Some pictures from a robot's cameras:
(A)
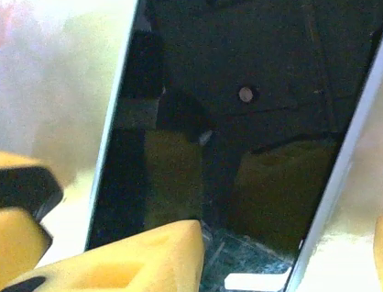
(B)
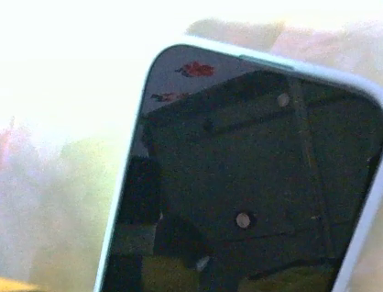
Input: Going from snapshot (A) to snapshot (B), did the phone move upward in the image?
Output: no
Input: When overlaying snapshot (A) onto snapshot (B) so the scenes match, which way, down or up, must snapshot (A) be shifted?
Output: down
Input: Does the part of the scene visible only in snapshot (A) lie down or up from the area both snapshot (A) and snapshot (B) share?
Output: down
